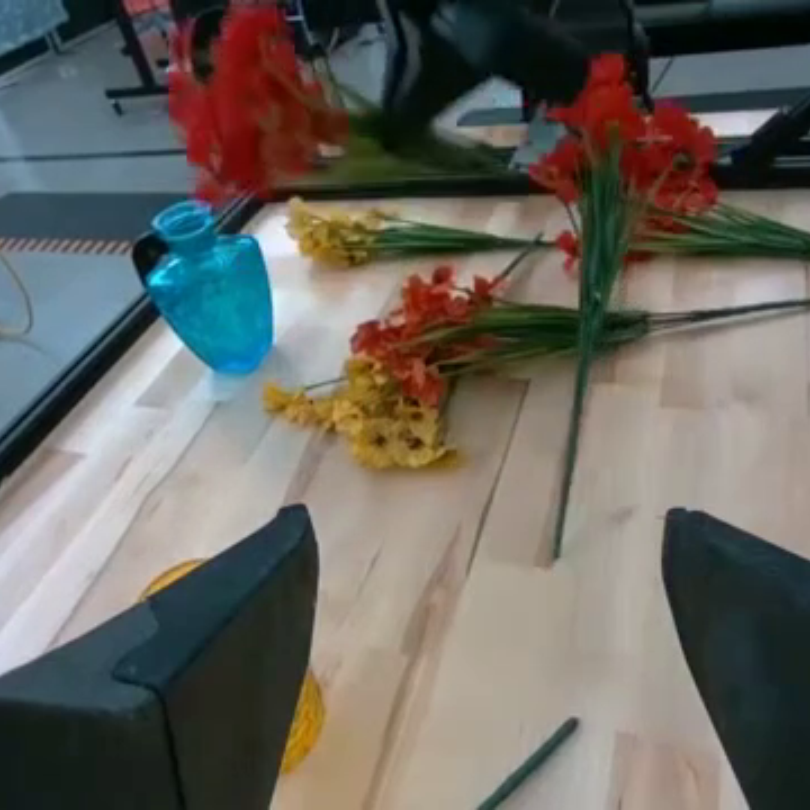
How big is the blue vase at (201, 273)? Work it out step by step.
Actual span ≈ 12.4 cm
Edge pixels: (153, 225), (271, 343)
Span in the image = √((271 − 153)² + (343 − 225)²) = 167 px
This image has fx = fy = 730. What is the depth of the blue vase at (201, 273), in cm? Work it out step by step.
Depth = focal length × actual span ÷ span in the image = 730 × 12.4 ÷ 167 = 54.2 cm
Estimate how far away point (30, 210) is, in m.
3.329
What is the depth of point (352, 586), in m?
0.408
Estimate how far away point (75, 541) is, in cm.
47.4
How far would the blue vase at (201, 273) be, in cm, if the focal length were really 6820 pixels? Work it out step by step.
Depth = focal length × actual span ÷ span in the image = 6820 × 12.4 ÷ 167 = 506.4 cm
